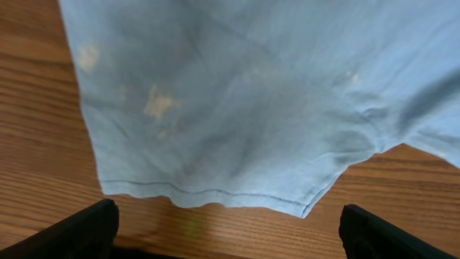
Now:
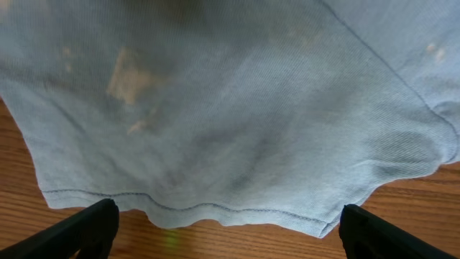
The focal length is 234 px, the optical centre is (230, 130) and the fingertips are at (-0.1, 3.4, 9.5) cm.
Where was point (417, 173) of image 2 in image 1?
[360, 160]
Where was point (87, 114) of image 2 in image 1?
[132, 126]
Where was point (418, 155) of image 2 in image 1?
[357, 147]
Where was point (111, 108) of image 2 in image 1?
[146, 122]
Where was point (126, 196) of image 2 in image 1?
[155, 184]
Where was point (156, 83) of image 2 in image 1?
[175, 104]
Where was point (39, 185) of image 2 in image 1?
[98, 177]
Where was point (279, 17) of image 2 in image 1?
[247, 62]
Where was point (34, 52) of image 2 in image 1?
[104, 89]
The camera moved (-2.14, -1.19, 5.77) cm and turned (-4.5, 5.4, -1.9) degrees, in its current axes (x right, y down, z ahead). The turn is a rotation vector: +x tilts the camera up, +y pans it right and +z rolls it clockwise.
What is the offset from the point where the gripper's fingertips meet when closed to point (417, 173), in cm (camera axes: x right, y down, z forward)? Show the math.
Match in image 1: (360, 160)
Lens distortion: small
Without the rotation = (360, 160) rotated by (4.5, -5.4, 1.9) degrees = (331, 144)
Disparity in x = 331 - 417 = -86 px
Pixels from centre = 331 - 230 = 101 px
Depth = (focal length * move right - pixels from centre * move ahead) / disparity = (234 * (-2.14) - 101 * 5.77) / (-86) = (-500.76 - 582.77) / (-86) = -1083.53 / (-86) = 12.6 cm
Right of the camera = (x - centre x) * depth / focal length = (417 - 230) * 12.6 / 234 = 10.1 cm
Down from the camera = (y - centre y) * depth / focal length = (173 - 130) * 12.6 / 234 = 2.3 cm
From the fingertips = (right, down, depth) - fingertips = (10.1, 2.3, 12.6) - (-0.1, 3.4, 9.5) = (10.2, -1.1, 3.1) cm
If I closed now, would that point be between the fingertips? no
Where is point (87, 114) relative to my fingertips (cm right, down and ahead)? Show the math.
Match in image 1: (132, 126)
Lens distortion: small
Without the rotation = (132, 126) rotated by (4.5, -5.4, 1.9) degrees = (105, 103)
Disparity in x = 105 - 87 = 18 px
Pixels from centre = 105 - 230 = -125 px
Depth = (focal length * move right - pixels from centre * move ahead) / disparity = (234 * (-2.14) - (-125) * 5.77) / 18 = (-500.76 - (-721.25)) / 18 = 220.49 / 18 = 12.2 cm
Right of the camera = (x - centre x) * depth / focal length = (87 - 230) * 12.2 / 234 = -7.5 cm
Down from the camera = (y - centre y) * depth / focal length = (114 - 130) * 12.2 / 234 = -0.8 cm
From the fingertips = (right, down, depth) - fingertips = (-7.5, -0.8, 12.2) - (-0.1, 3.4, 9.5) = (-7.4, -4.2, 2.7) cm
If I closed now, would that point be between the fingertips? no
